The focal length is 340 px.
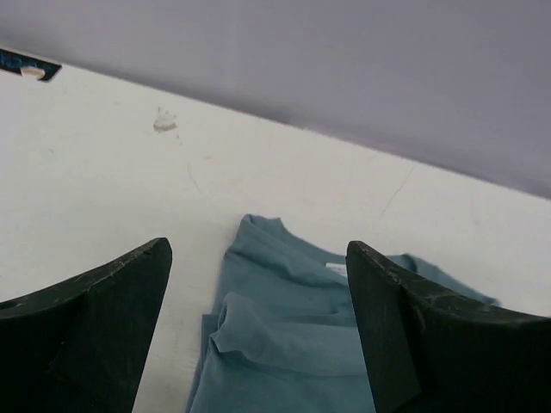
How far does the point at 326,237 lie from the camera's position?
352mm

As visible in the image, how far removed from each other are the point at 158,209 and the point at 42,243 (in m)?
0.106

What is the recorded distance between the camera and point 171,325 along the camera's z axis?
28.7 cm

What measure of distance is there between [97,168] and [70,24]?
7.03 inches

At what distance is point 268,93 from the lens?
40.5 cm

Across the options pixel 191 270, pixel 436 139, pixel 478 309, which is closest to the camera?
pixel 478 309

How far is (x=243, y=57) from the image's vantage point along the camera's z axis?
1.214ft

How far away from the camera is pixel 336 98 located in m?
0.388

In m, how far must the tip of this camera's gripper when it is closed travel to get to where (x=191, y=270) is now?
0.181

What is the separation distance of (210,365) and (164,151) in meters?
0.230

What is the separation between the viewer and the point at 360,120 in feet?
1.335

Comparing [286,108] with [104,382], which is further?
[286,108]

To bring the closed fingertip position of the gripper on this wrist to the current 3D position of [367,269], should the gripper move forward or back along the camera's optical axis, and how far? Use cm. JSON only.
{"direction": "back", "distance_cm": 3.1}

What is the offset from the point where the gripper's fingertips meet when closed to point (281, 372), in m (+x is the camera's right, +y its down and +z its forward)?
(0.016, 0.114, 0.121)

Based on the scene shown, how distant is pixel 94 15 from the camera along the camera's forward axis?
0.367 m

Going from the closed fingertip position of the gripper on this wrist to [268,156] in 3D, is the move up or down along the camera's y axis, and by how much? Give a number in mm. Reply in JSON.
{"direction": "up", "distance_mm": 79}

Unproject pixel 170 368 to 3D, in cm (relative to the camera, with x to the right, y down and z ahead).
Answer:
(-7.9, 12.8, 27.0)

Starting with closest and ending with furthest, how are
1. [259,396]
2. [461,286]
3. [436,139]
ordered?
[259,396] < [461,286] < [436,139]

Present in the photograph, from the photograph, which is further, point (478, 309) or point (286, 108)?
point (286, 108)

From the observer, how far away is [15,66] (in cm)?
40.6

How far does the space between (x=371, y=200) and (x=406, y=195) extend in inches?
1.84

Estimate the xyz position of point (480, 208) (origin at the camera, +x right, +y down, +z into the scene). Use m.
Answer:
(0.254, -0.001, 0.402)

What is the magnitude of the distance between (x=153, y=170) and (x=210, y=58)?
0.468ft

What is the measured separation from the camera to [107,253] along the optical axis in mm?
309

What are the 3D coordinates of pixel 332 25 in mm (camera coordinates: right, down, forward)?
(60, -175, 318)

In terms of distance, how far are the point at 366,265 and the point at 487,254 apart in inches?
12.85
